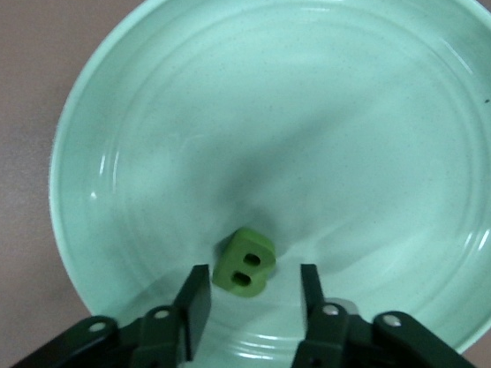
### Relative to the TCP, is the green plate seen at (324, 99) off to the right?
yes

